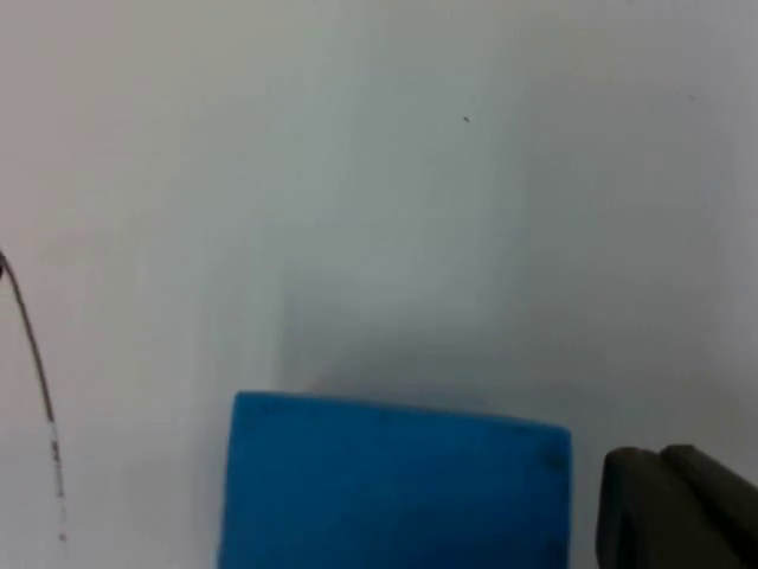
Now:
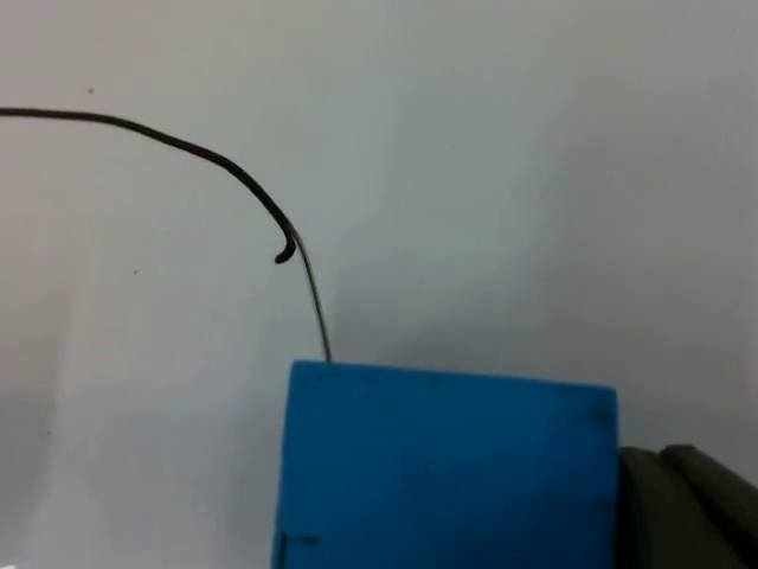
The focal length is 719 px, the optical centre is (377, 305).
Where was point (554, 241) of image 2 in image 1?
[269, 235]
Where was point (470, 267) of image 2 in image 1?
[187, 270]
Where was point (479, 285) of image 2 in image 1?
[196, 287]
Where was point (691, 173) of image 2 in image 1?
[395, 155]
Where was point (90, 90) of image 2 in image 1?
out of view
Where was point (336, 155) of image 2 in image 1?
[45, 167]
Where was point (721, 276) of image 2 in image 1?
[428, 255]
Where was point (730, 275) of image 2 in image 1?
[435, 253]
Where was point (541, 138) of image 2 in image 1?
[250, 131]
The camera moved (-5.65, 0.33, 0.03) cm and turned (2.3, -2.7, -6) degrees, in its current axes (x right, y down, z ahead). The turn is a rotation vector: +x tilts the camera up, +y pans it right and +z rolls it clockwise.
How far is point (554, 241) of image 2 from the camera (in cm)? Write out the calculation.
Match in image 1: (269, 235)
Lens distortion: small
With the camera's turn undone = (269, 235) rotated by (-2.3, 2.7, 6) degrees = (310, 255)
Parallax in x = 310 - 554 = -244 px
Pixels from centre = 310 - 377 = -67 px
Depth = (focal length * move right - pixels from centre * move ahead) / parallax = (719 * (-5.65) - (-67) * 0.03) / (-244) = (-4062.35 - (-2.01)) / (-244) = -4060.34 / (-244) = 16.6 cm
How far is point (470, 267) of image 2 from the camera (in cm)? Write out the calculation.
Match in image 1: (187, 270)
Lens distortion: small
With the camera's turn undone = (187, 270) rotated by (-2.3, 2.7, 6) degrees = (226, 281)
Parallax in x = 226 - 470 = -244 px
Pixels from centre = 226 - 377 = -151 px
Depth = (focal length * move right - pixels from centre * move ahead) / parallax = (719 * (-5.65) - (-151) * 0.03) / (-244) = (-4062.35 - (-4.53)) / (-244) = -4057.82 / (-244) = 16.6 cm
